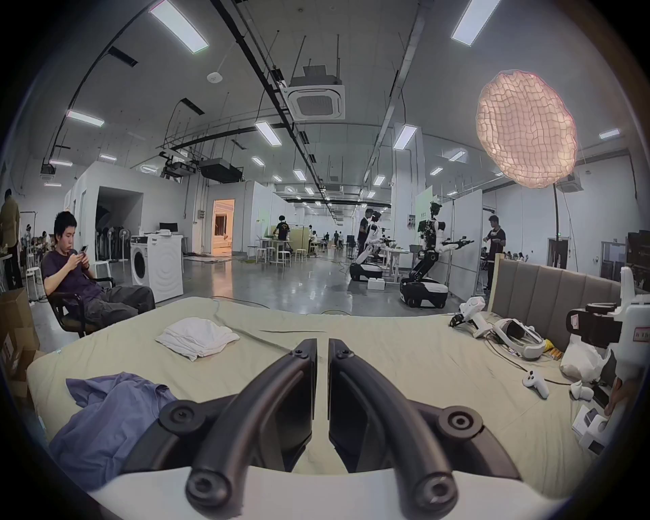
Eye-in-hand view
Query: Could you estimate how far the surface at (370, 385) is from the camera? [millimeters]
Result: 64 millimeters
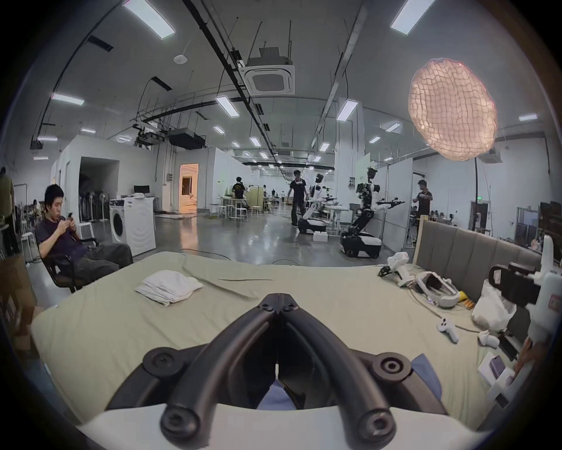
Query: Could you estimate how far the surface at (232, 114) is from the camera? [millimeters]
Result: 4055 millimeters
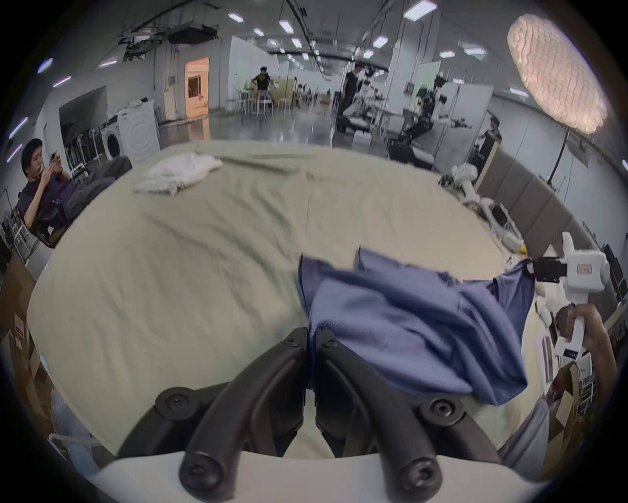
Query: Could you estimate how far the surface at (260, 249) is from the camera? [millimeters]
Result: 312 millimeters
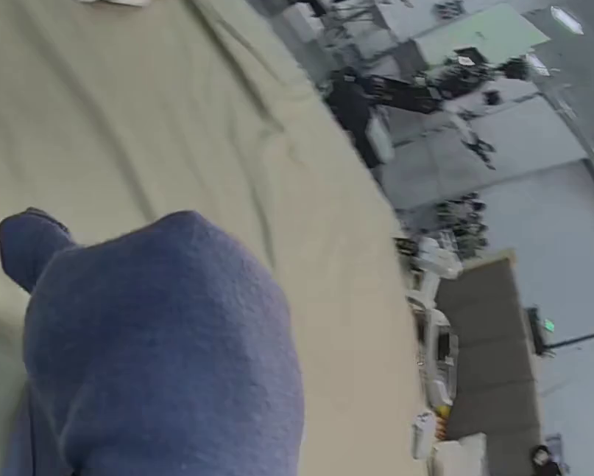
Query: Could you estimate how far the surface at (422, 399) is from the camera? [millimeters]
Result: 1113 millimeters
